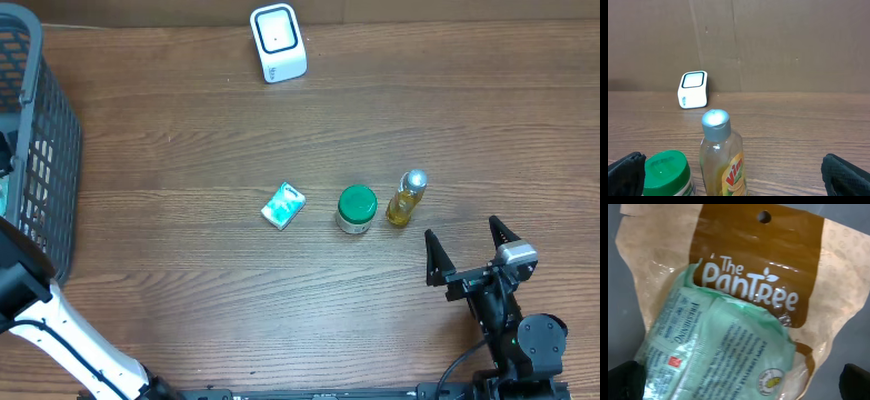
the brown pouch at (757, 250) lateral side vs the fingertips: right
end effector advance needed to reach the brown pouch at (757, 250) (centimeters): 4.1
